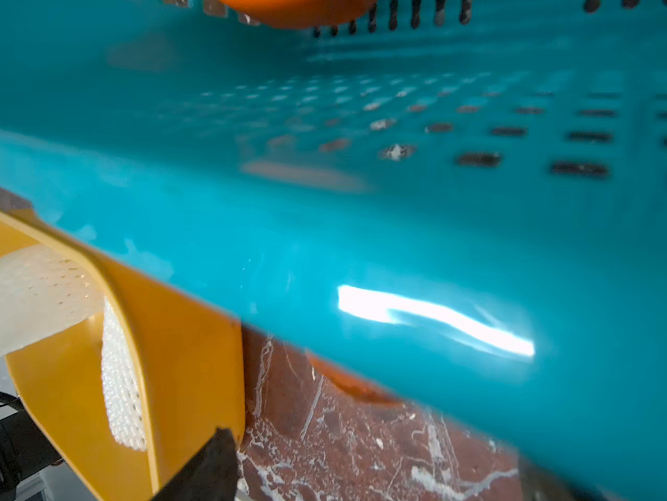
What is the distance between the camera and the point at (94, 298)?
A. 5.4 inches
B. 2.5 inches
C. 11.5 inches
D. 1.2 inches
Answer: C
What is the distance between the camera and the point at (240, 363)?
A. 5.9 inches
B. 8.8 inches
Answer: B
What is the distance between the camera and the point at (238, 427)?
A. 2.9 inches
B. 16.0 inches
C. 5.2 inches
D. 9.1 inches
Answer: D
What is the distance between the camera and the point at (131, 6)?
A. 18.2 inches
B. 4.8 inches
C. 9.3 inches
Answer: B
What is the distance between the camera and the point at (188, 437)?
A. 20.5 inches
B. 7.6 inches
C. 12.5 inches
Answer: B
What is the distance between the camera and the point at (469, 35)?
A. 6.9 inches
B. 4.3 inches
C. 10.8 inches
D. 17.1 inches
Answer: B
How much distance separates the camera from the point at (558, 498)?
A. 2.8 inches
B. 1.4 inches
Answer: A
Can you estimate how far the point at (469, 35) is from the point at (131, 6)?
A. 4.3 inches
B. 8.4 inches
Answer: A
